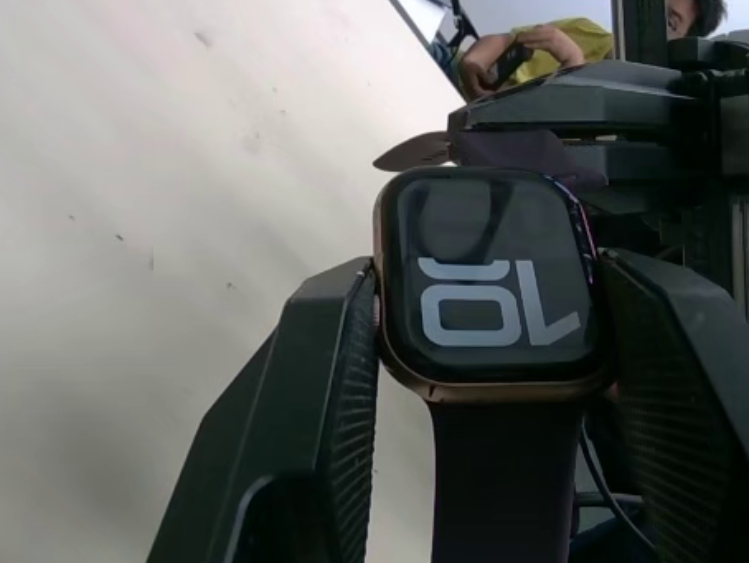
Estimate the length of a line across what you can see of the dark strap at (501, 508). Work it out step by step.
Actual size ≈ 1.9 cm
Opposite edges: (434, 508), (571, 508)
Apparent size = 571 - 434 = 137 px
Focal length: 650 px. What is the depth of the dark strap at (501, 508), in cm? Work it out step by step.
Distance = focal length · actual size / apparent size = 650 · 1.9 / 137 = 9.0 cm
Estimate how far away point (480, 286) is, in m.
0.094
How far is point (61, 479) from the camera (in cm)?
13.0
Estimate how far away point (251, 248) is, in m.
0.225
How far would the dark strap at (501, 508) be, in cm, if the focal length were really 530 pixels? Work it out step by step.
Distance = focal length · actual size / apparent size = 530 · 1.9 / 137 = 7.4 cm
